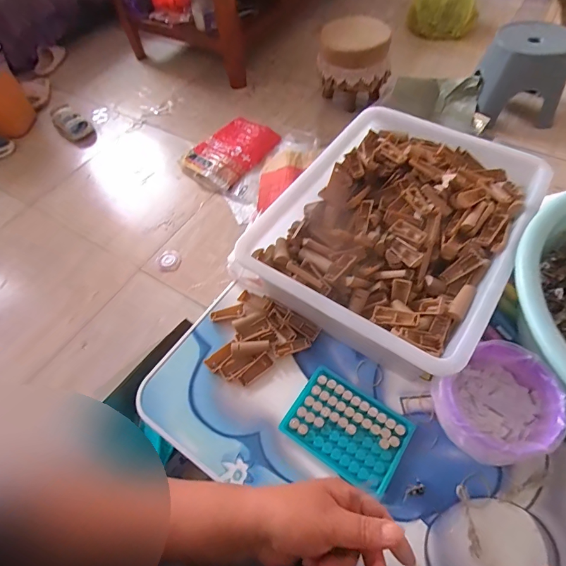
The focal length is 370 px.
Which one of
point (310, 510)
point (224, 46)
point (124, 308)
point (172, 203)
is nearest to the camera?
point (310, 510)

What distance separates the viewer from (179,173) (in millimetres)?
1445

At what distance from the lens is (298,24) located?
6.941 ft

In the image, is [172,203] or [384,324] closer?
[384,324]

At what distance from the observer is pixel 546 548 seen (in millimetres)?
361

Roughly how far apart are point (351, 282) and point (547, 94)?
59.87 inches

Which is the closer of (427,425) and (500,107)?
(427,425)

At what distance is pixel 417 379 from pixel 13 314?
48.37 inches

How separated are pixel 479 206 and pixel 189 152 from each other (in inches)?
49.77

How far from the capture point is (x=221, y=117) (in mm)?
1724

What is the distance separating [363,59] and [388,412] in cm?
144.1

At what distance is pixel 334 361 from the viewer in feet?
1.574

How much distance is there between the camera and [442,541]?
0.367m

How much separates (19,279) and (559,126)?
212.9cm

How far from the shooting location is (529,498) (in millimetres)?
382

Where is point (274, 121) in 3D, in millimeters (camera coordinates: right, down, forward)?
(-35, -722, 1652)

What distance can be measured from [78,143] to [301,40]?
4.525 ft

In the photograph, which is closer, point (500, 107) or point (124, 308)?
point (124, 308)

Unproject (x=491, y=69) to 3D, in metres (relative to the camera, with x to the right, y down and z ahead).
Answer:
(0.809, -0.827, 1.414)

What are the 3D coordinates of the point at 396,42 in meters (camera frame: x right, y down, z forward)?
(0.612, -1.288, 1.962)

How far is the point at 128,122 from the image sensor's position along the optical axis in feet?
5.349

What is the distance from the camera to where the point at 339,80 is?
4.937ft

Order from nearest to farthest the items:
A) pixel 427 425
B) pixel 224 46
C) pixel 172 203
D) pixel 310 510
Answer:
pixel 310 510
pixel 427 425
pixel 172 203
pixel 224 46
